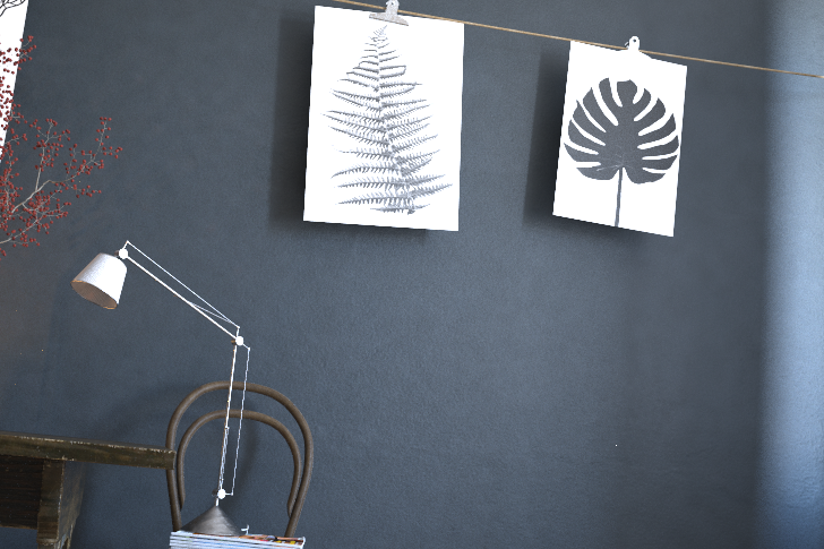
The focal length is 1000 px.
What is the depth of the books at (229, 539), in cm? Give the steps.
Edge pixels: (169, 538), (304, 542)
Actual size ≈ 32.9 cm
Size in the image = √((304 − 169)² + (542 − 538)²) = 135 px
Distance = focal length × actual size ÷ size in the image = 1000 × 32.9 ÷ 135 = 243.7 cm
